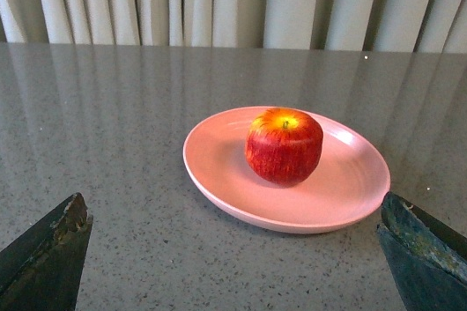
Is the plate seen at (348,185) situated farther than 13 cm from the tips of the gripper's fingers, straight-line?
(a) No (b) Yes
(b)
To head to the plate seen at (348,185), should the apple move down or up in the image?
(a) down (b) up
(a)
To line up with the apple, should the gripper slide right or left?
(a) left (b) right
(b)
